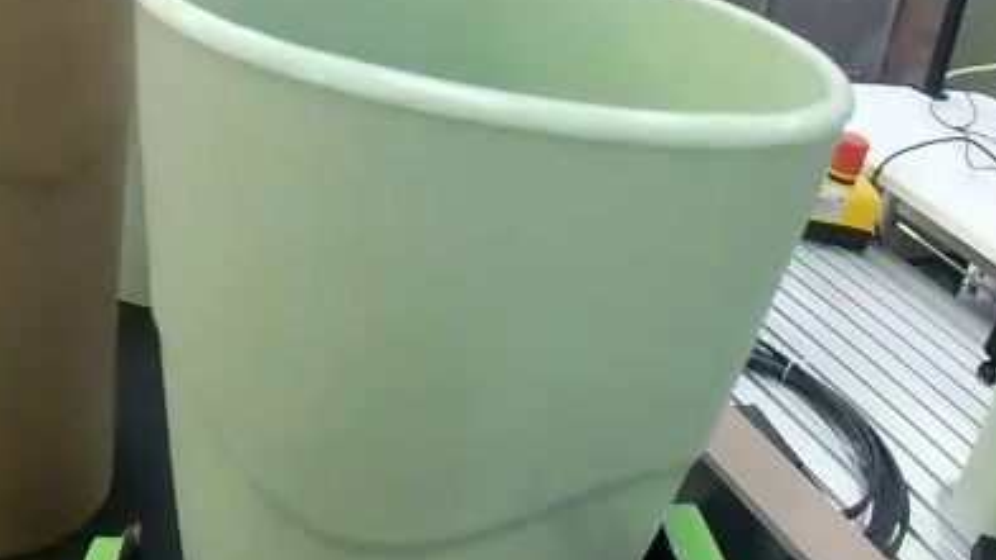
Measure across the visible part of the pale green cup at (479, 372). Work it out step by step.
True span ≈ 6.4 cm
Edge pixels: (165, 390), (742, 358)
Span in pixels = √((742 − 165)² + (390 − 358)²) = 578 px
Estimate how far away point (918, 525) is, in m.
0.475
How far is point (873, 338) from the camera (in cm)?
65.7
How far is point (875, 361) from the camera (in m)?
0.625
